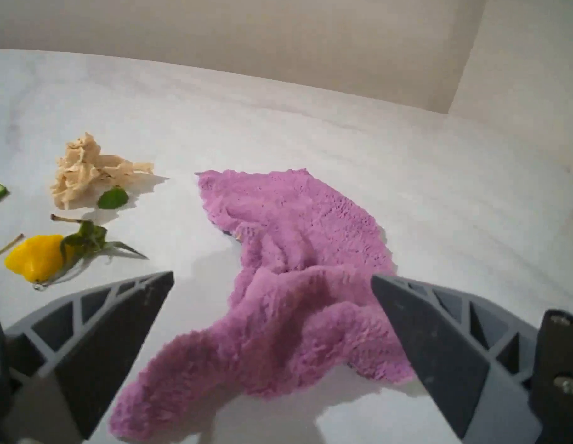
Operator: Is the gap between the camera and the spot at pixel (461, 34) smaller than 40 centimetres?
Robot: No.
Operator: What is the distance between the camera and the spot at pixel (122, 207) (centimetres)?
Robot: 21 centimetres.
Operator: What is the depth value of the spot at pixel (263, 198) (centimetres)?
Robot: 24 centimetres.
Operator: I need to know: is the spot at pixel (411, 116) nearer the camera than the spot at pixel (165, 250) is?
Robot: No.
Operator: How much extra depth does the spot at pixel (405, 241) have over the spot at pixel (91, 240) (centimetres)?
Robot: 8 centimetres.
Operator: What is the distance between the spot at pixel (411, 116) and the spot at pixel (91, 240), measured point to point (centimetres)?
Robot: 77 centimetres.
